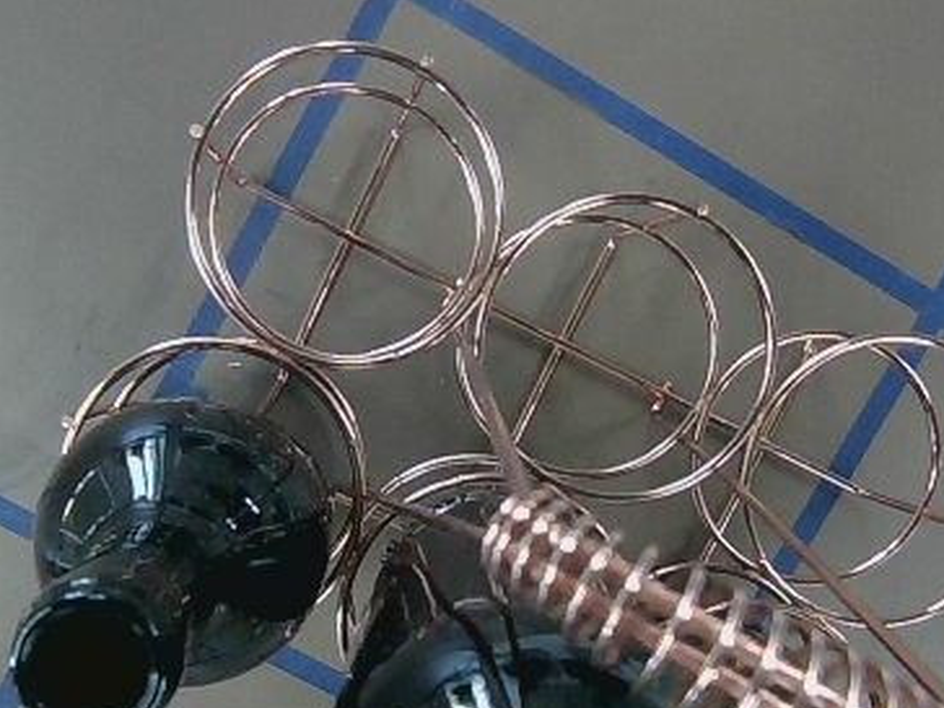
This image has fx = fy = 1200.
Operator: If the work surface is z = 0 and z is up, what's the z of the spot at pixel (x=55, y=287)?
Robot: ~0 mm.
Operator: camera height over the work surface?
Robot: ~452 mm.
